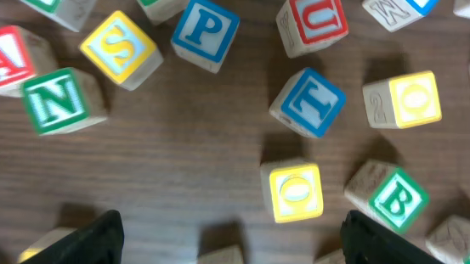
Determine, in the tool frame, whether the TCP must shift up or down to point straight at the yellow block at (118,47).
Up.
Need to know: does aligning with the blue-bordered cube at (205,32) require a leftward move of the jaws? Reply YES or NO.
YES.
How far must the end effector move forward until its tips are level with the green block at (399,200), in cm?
Roughly 6.1 cm.
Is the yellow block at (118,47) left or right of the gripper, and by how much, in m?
Left by 0.061 m.
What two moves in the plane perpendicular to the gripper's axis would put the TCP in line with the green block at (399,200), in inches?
Right by 4.1 in, down by 1.6 in.
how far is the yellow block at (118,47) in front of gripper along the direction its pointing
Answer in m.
Roughly 0.084 m.
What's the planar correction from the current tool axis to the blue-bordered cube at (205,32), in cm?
Left by 1.4 cm, up by 5.3 cm.
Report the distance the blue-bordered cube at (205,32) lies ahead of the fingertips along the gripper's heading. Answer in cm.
Roughly 9.1 cm.
